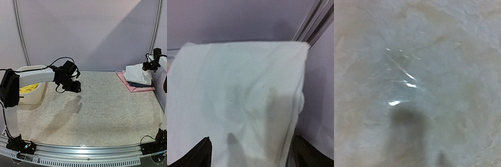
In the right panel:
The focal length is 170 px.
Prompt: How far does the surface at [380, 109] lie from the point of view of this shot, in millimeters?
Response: It's about 191 mm away.

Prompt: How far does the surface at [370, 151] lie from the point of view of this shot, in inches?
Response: The depth is 7.2 in.

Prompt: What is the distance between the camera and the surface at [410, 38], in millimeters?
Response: I'd estimate 206 mm.

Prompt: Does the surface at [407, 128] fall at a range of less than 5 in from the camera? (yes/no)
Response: no

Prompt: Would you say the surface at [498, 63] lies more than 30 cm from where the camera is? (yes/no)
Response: no

